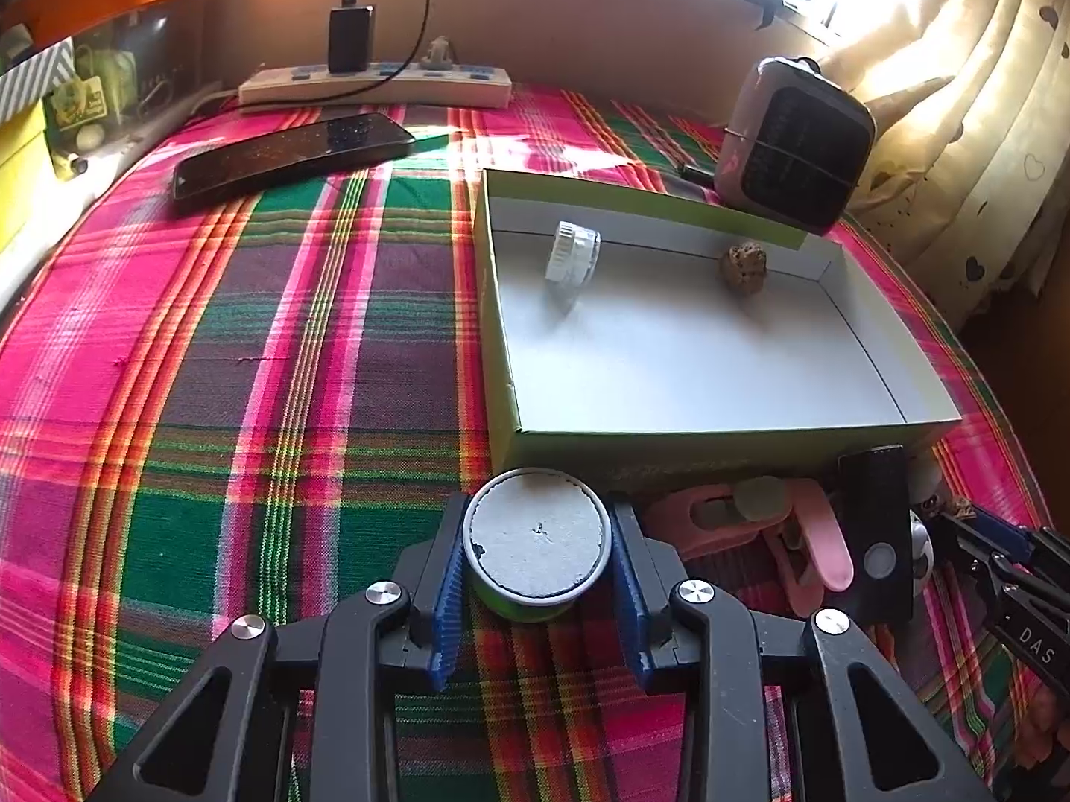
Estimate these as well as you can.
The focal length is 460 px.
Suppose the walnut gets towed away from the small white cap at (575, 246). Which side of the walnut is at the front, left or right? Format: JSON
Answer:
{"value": "right"}
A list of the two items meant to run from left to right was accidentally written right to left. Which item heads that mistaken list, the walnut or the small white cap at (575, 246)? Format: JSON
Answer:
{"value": "the walnut"}
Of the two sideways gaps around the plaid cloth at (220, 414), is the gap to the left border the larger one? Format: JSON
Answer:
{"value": "no"}
